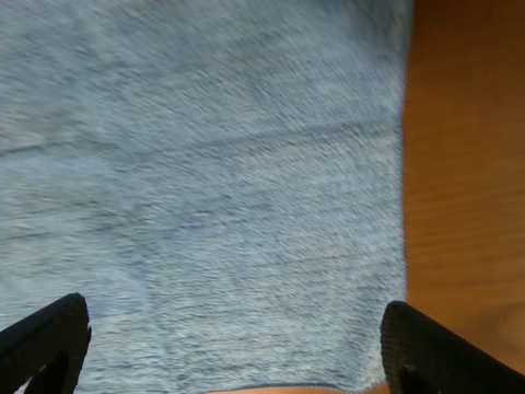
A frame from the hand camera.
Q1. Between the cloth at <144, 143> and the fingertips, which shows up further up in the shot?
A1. the cloth at <144, 143>

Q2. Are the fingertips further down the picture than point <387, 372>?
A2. no

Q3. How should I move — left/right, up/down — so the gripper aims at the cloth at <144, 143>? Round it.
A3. 5 cm left, 2 cm up

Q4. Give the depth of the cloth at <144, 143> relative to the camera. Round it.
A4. 18 cm

